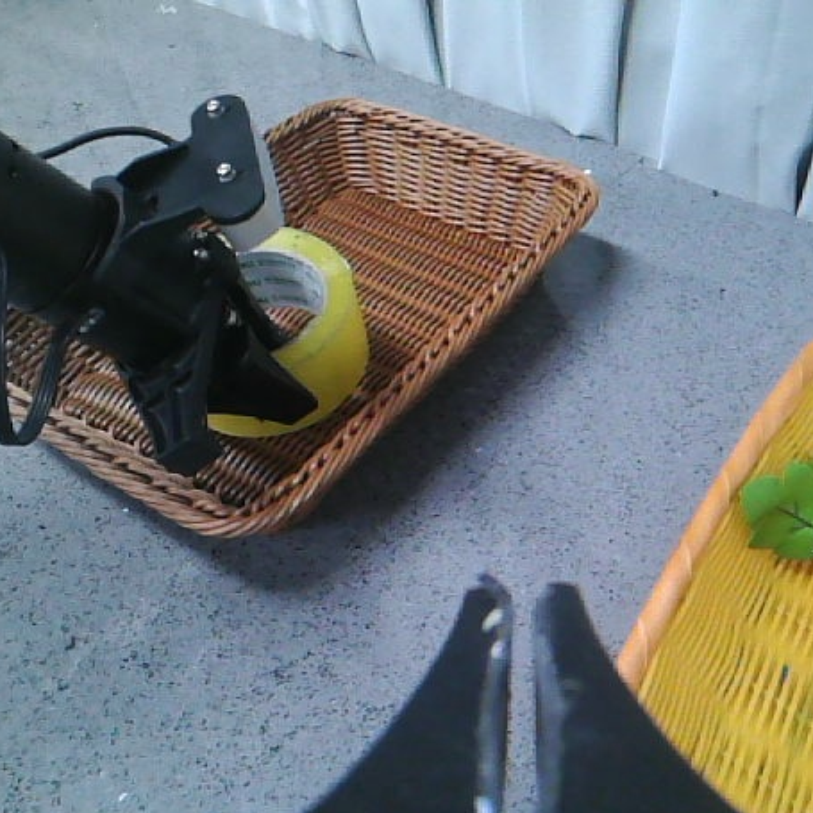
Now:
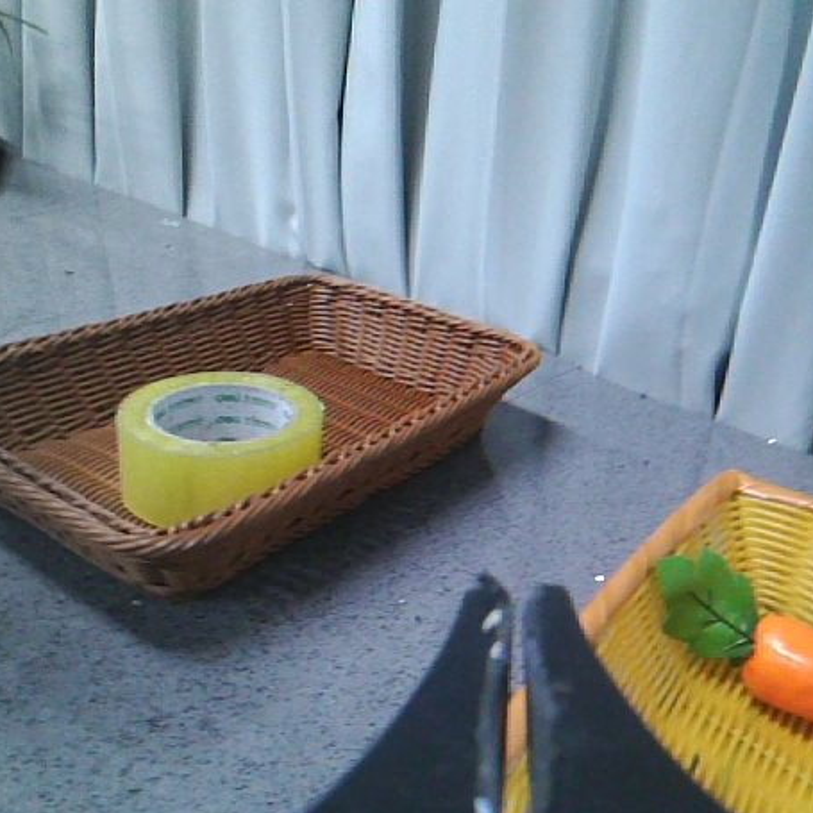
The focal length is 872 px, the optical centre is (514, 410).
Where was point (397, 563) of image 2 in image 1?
[476, 462]
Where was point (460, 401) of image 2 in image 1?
[518, 278]
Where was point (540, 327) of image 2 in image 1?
[594, 116]
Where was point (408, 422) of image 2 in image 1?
[467, 318]
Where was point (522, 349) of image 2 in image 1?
[578, 187]
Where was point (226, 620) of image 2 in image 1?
[323, 551]
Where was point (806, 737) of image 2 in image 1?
out of view
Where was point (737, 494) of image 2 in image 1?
out of view
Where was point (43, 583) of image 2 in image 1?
[147, 527]
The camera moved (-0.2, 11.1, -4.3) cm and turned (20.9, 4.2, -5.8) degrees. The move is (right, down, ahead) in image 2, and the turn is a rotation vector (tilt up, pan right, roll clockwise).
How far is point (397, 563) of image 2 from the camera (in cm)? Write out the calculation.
Same point in image 1: (476, 462)
Lens distortion: small
With the camera's turn undone = (476, 462) rotated by (-20.9, -4.2, 5.8) degrees = (381, 797)
Parallax in y = 797 − 563 = 234 px
Pixels from centre = 797 − 410 = 387 px
Depth = (focal length × move down − pixels from centre × move ahead) / parallax = (872 × 11.1 − 387 × (-4.3)) / 234 = (9679.2 − (-1664.1)) / 234 = 11343.3 / 234 = 48.5 cm
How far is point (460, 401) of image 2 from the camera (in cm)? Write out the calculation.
Same point in image 1: (518, 278)
Lens distortion: small
With the camera's turn undone = (518, 278) rotated by (-20.9, -4.2, 5.8) degrees = (450, 597)
Parallax in y = 597 − 401 = 196 px
Pixels from centre = 597 − 410 = 187 px
Depth = (focal length × move down − pixels from centre × move ahead) / parallax = (872 × 11.1 − 187 × (-4.3)) / 196 = (9679.2 − (-804.1)) / 196 = 10483.3 / 196 = 53.5 cm
